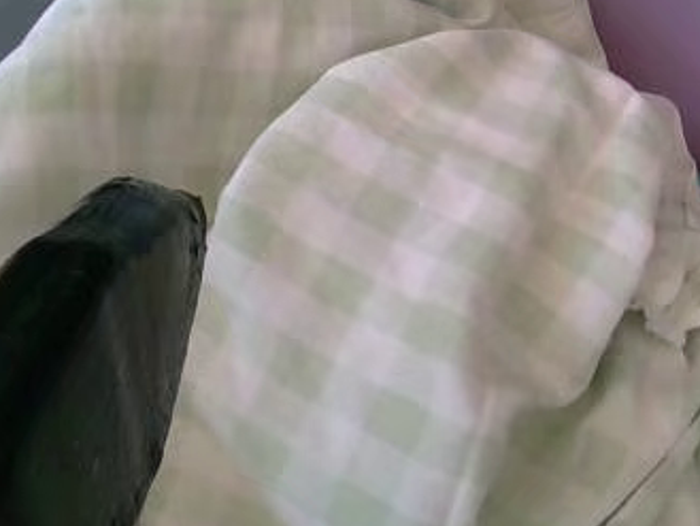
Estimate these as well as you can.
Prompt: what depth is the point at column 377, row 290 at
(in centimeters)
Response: About 20.7 centimeters.

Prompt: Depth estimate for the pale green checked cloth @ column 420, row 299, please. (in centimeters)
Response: About 20.3 centimeters.

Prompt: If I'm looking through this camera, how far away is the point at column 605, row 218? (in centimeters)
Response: About 21.6 centimeters.

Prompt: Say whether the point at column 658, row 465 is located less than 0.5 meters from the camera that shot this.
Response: Yep.

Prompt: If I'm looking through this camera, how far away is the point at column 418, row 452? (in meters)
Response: About 0.193 meters.

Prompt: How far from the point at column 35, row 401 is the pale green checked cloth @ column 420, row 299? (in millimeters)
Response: About 143 millimeters.

